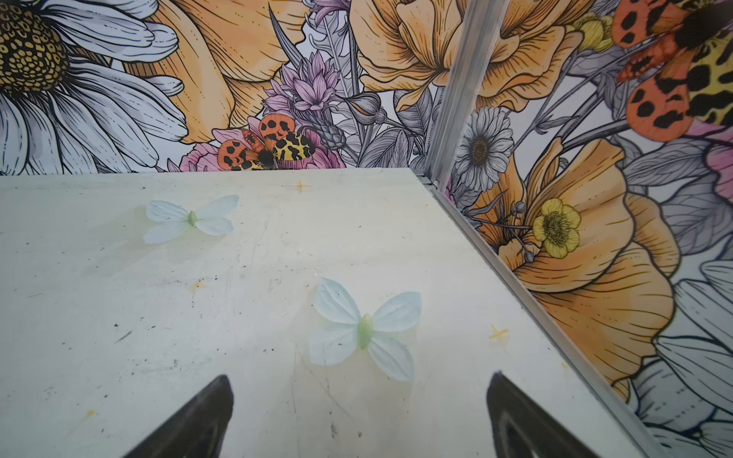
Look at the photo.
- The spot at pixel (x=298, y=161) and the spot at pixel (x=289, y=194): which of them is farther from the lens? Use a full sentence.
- Checking the spot at pixel (x=298, y=161) against the spot at pixel (x=289, y=194), the farther from the camera turns out to be the spot at pixel (x=298, y=161).
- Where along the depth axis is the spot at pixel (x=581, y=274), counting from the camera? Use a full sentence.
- From the viewpoint of this photo, the spot at pixel (x=581, y=274) is 280 mm away.
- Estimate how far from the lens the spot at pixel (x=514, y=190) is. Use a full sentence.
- Looking through the camera, the spot at pixel (x=514, y=190) is about 357 mm away.
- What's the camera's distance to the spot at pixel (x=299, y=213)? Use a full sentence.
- The estimated depth of the spot at pixel (x=299, y=213) from the camera is 336 mm.
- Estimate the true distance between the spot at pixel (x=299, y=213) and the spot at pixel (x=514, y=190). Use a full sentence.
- Measured point to point, the spot at pixel (x=299, y=213) and the spot at pixel (x=514, y=190) are 296 mm apart.
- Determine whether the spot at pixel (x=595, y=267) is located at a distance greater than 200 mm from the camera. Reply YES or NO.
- YES
